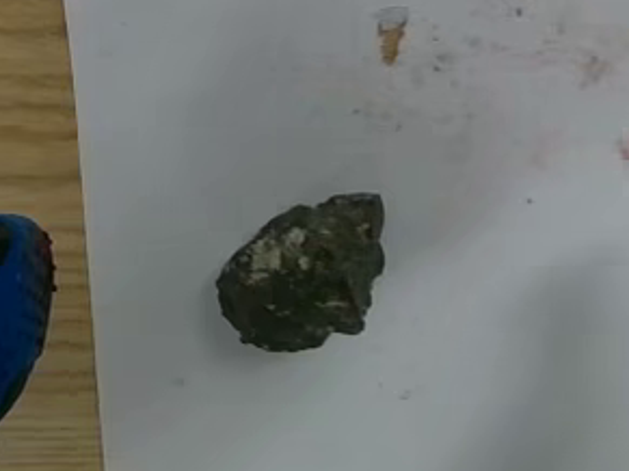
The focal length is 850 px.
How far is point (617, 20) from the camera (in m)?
0.131
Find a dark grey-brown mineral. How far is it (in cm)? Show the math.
Location: (299, 286)
Edge pixels: (218, 298), (384, 257)
Size in the image = √((384 - 218)² + (298 - 257)²) = 171 px
Physical size ≈ 2.7 cm
Depth = focal length · physical size / size in the image = 850 · 2.7 / 171 = 13.4 cm
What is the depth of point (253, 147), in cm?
13.9
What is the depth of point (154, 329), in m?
0.149
